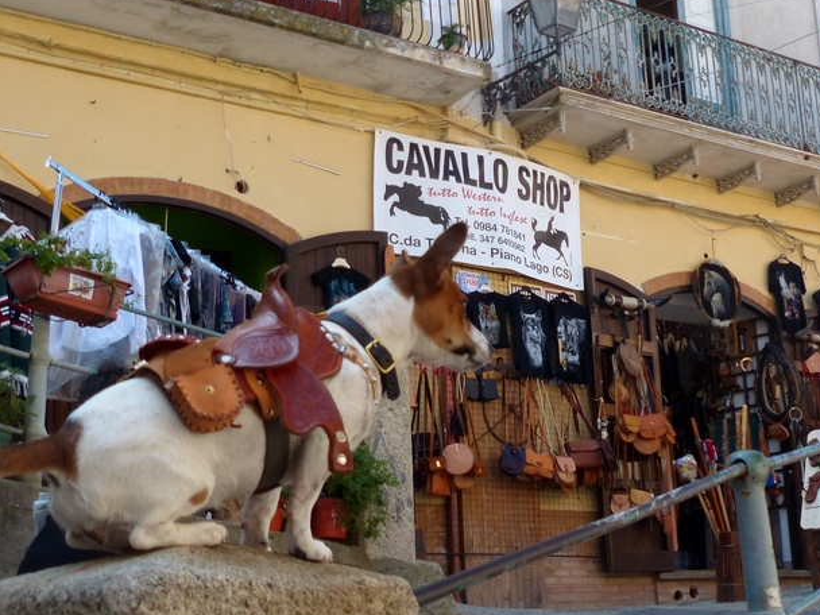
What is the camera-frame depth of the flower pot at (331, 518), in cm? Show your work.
Edges: (329, 496), (329, 540)
Physical size across the view ≈ 23.1 cm
Size in the image = 540 - 496 = 44 px
Focal length ≈ 1170 px
Distance from the camera = focal length × physical size / size in the image = 1170 × 23.1 / 44 = 614.2 cm
